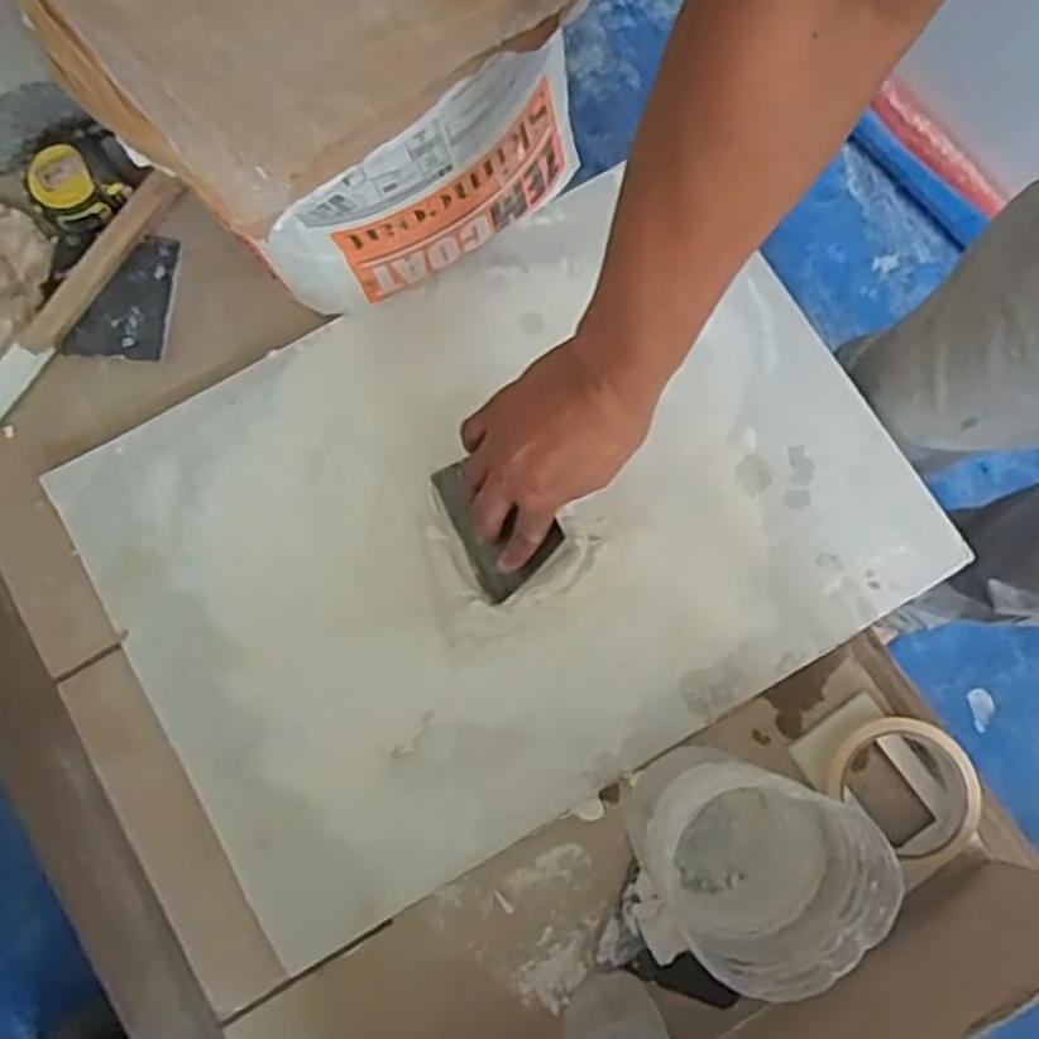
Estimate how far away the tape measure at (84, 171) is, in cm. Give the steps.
Edge pixels: (115, 138), (39, 213)
Physical span: about 8.6 cm
Span in pixels = sqrt((115 - 39)^2 + (213 - 138)^2) = 107 px
Focal length: about 880 px
Depth = focal length * physical span / span in pixels = 880 * 8.6 / 107 = 70.7 cm
